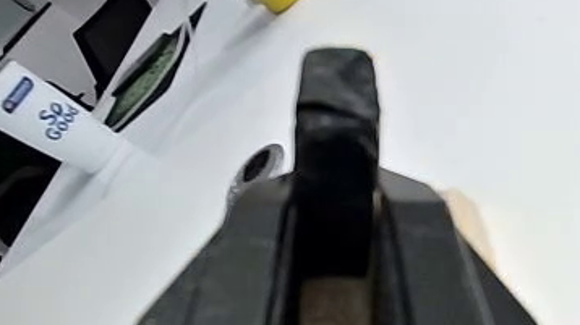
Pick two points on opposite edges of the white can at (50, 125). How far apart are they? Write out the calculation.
Real span ~ 7.9 cm
Opposite edges: (36, 148), (68, 97)
Span in pixels = sqrt((68 - 36)**2 + (148 - 97)**2) = 60 px
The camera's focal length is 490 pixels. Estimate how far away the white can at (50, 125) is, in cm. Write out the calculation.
Distance from the camera = focal length * real span / span in pixels = 490 * 7.9 / 60 = 64.5 cm
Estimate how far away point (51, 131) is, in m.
0.649
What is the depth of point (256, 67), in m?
0.486
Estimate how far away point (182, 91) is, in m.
0.640
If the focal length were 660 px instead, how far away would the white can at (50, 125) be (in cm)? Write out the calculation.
Distance from the camera = focal length * real span / span in pixels = 660 * 7.9 / 60 = 86.9 cm
